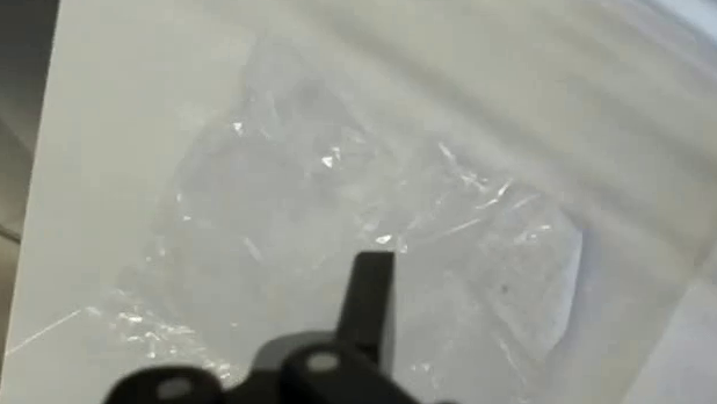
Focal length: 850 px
Which would the camera see as farther away: the spot at pixel (447, 77) or the spot at pixel (79, 351)?
A. the spot at pixel (79, 351)
B. the spot at pixel (447, 77)
A. the spot at pixel (79, 351)
For this image, is the spot at pixel (615, 310) less than 150mm away from the camera?
A. Yes
B. No
B. No
I want the depth gap: how far behind the spot at pixel (292, 375) is the spot at pixel (165, 115)?
A. 258mm
B. 641mm
C. 163mm
D. 406mm
A. 258mm
From this vantage point, how far off is the spot at pixel (408, 307)?
A. 165mm
B. 351mm
B. 351mm
What is the true 3D distance from the spot at pixel (174, 52) to the spot at pixel (408, 307)?
A. 144mm
B. 308mm
A. 144mm
Along the viewing direction, how far away is the spot at pixel (174, 52)?
A. 175mm
B. 757mm
C. 364mm
D. 84mm
C. 364mm
